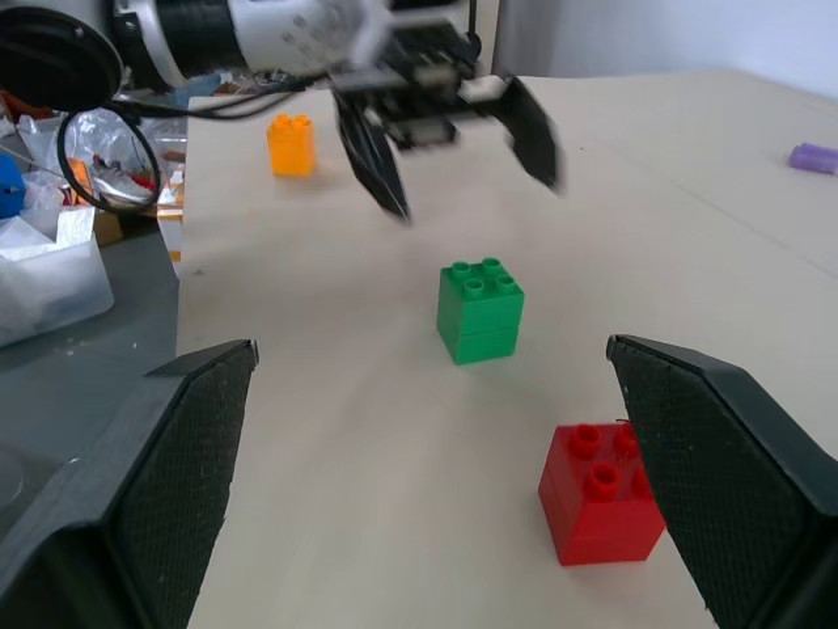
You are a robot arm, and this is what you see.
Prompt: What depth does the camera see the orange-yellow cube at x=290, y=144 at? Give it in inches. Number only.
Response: 16.0

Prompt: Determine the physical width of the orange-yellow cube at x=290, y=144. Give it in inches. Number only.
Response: 1.4

